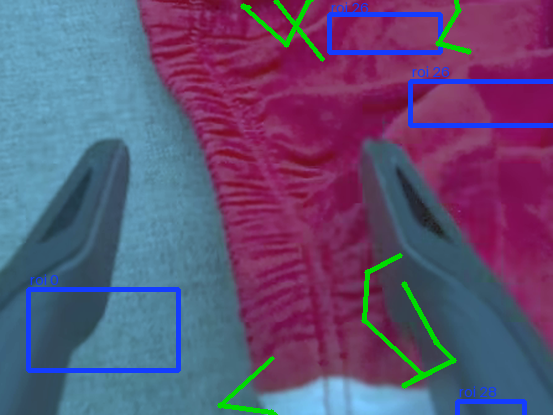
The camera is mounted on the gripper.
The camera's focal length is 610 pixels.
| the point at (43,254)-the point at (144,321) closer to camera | The point at (43,254) |
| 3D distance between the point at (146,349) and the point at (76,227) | 5 centimetres |
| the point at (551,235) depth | 13 centimetres |
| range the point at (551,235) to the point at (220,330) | 7 centimetres |
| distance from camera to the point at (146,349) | 13 centimetres |
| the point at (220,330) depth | 13 centimetres |
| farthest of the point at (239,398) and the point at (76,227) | The point at (239,398) |
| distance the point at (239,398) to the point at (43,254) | 6 centimetres |
